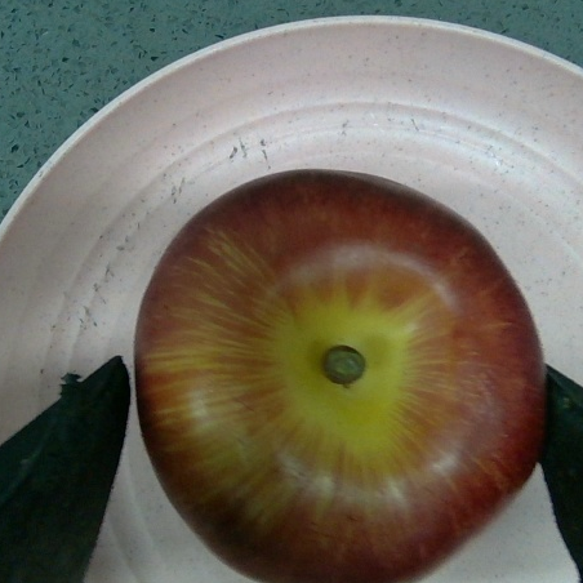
Prompt: What would it take, sideways and vertically, for the arm to point at the plate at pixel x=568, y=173? [mm] Reply in plain English.
Response: Move 79 millimetres right and 18 millimetres up to align with the plate.

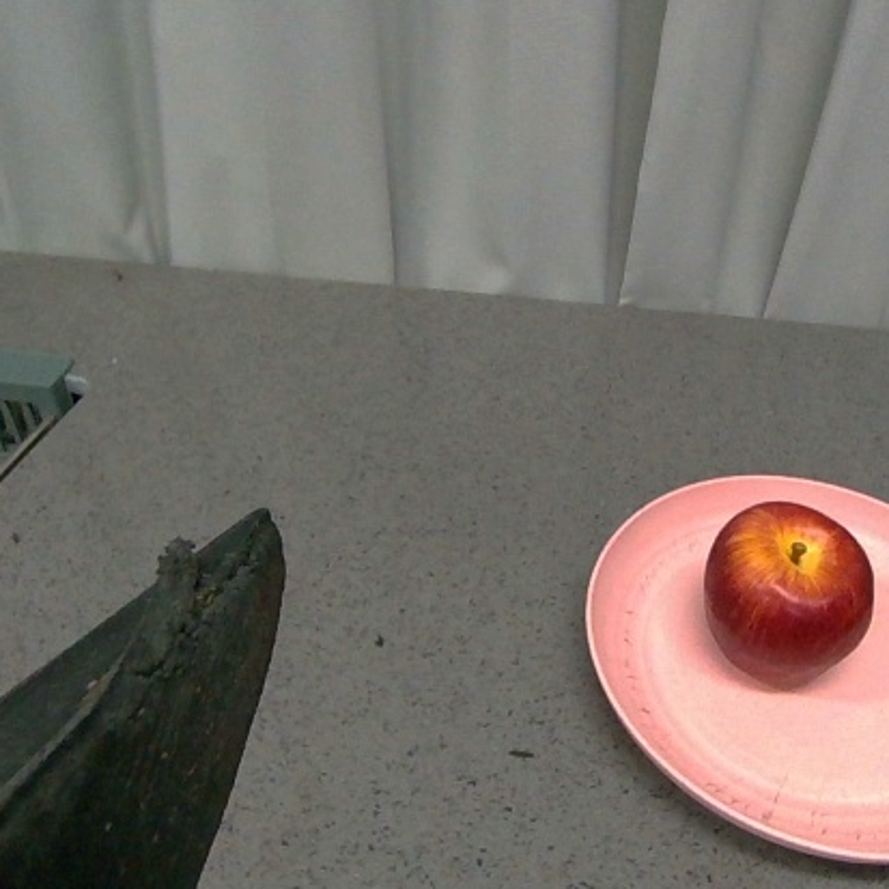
Prompt: What would it take, sideways and vertically, for the arm to point at the apple? [mm] Reply in plain English.
Response: Move 96 millimetres right and 203 millimetres down to align with the apple.

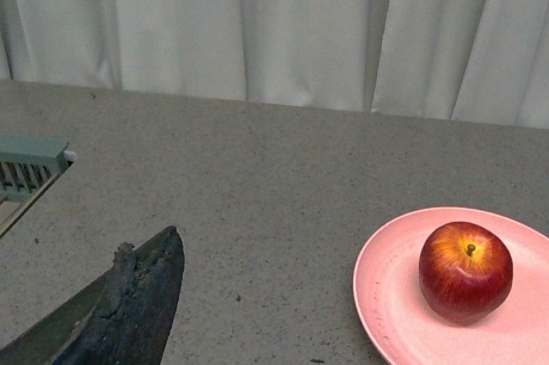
Prompt: What would it take, sideways and vertically, for the arm to point at the apple? [mm] Reply in plain English.
Response: Move 99 millimetres right and 203 millimetres down to align with the apple.

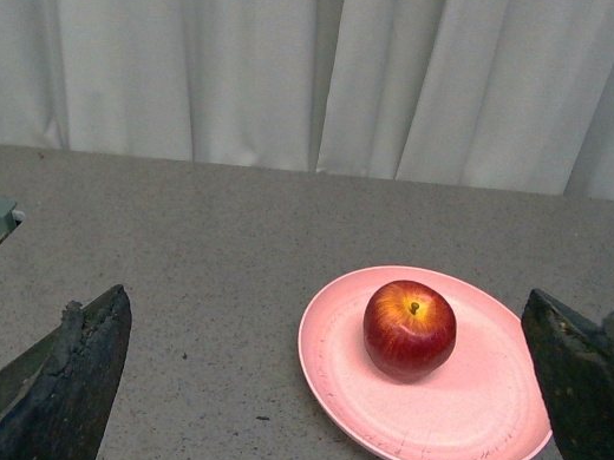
Prompt: What would it take, sideways and vertically, for the arm to point at the apple? [mm] Reply in plain English.
Response: Move 99 millimetres right and 203 millimetres down to align with the apple.

